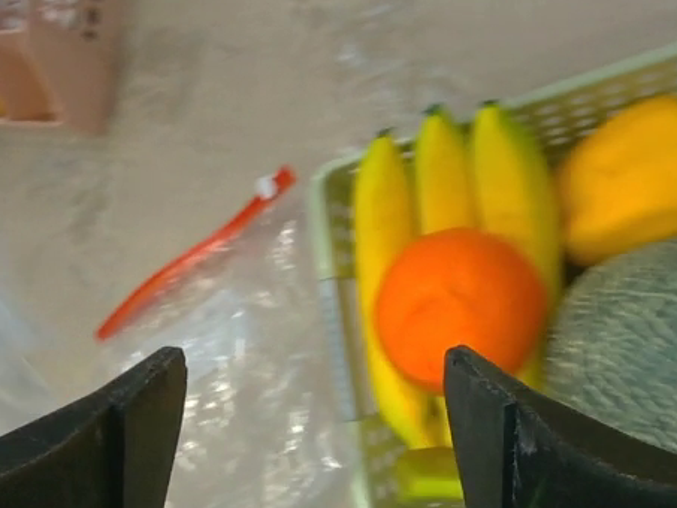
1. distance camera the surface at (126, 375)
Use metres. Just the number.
0.118
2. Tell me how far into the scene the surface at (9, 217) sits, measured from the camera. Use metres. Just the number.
0.597
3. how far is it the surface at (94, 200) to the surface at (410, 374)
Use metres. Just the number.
0.396
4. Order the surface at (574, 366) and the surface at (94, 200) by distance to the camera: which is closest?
surface at (574, 366)
